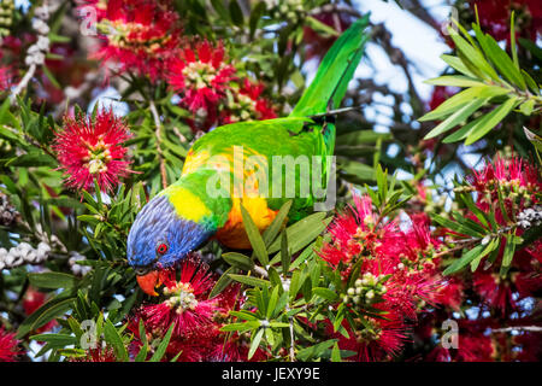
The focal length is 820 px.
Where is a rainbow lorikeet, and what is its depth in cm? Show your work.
Position in the image: (242, 187)
Opposite edges: (136, 272), (367, 37)
Apparent span = √((367 - 136)² + (272 - 37)²) = 330 px
Actual span ≈ 25.0 cm
Depth = focal length · actual span / apparent span = 820 · 25.0 / 330 = 62.1 cm
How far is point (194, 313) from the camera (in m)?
0.55
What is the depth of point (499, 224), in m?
0.54
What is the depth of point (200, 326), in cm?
54.7
